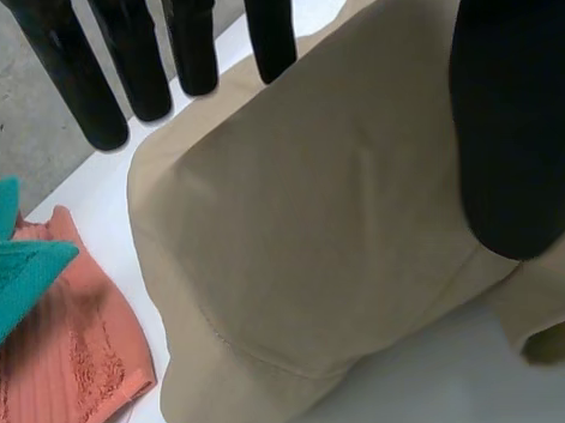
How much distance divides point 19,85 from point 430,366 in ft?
1.99

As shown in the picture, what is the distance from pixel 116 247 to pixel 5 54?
38.7cm

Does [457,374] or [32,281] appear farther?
[32,281]

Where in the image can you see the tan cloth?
(307, 231)

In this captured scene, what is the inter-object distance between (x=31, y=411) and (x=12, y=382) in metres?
0.02

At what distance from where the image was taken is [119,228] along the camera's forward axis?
35.5 cm

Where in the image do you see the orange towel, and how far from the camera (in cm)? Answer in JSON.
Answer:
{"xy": [19, 412], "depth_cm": 20.4}

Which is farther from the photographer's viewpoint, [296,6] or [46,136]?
[46,136]

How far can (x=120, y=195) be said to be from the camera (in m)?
0.41

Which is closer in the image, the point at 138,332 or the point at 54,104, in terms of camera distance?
the point at 138,332

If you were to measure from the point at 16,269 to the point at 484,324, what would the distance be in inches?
8.22

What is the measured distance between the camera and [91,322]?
0.825 feet

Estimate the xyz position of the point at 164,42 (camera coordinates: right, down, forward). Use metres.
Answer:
(-0.163, -0.235, 0.648)

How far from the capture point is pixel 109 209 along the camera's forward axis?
0.40 meters

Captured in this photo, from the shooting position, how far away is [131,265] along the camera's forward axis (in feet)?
0.97

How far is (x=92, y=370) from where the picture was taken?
0.22 metres

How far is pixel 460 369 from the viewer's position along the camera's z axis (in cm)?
14.4

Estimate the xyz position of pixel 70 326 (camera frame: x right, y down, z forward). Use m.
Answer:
(-0.111, 0.060, 0.243)

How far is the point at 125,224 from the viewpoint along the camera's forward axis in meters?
0.35
